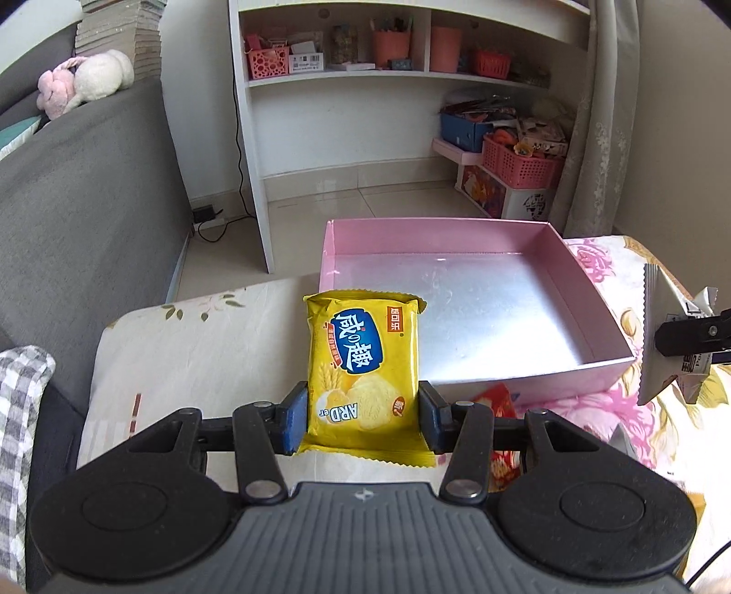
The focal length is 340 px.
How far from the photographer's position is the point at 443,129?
1.065m

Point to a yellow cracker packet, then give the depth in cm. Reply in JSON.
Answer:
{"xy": [363, 366], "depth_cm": 14.5}

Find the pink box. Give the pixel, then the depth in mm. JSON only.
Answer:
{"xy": [605, 313], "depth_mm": 251}

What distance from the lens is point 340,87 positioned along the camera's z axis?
0.913 metres

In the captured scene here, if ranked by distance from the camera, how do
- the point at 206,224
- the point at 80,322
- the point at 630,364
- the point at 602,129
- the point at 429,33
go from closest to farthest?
1. the point at 630,364
2. the point at 80,322
3. the point at 602,129
4. the point at 429,33
5. the point at 206,224

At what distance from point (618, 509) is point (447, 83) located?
4.150 ft

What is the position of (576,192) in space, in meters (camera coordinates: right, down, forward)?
(0.594, -0.328, 0.767)

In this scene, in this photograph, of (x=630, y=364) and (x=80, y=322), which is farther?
(x=80, y=322)

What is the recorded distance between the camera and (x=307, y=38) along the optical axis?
0.676m

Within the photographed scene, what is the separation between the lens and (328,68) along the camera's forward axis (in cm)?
77.4

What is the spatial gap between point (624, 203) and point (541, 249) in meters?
0.787

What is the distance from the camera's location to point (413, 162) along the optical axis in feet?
3.846

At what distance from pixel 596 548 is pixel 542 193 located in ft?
3.617

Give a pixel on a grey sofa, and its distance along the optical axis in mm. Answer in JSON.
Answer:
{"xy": [82, 206], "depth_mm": 361}

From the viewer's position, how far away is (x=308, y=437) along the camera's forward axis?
0.438 ft

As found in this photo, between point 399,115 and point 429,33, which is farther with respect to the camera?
point 399,115

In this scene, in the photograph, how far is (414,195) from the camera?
1163 millimetres

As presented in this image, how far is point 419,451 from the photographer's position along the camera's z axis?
0.129 m

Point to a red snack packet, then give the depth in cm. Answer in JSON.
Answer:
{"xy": [496, 398], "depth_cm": 20.6}

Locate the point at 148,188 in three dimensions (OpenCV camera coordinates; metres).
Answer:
(-0.479, -0.273, 0.616)

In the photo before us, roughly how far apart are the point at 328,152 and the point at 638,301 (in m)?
1.033
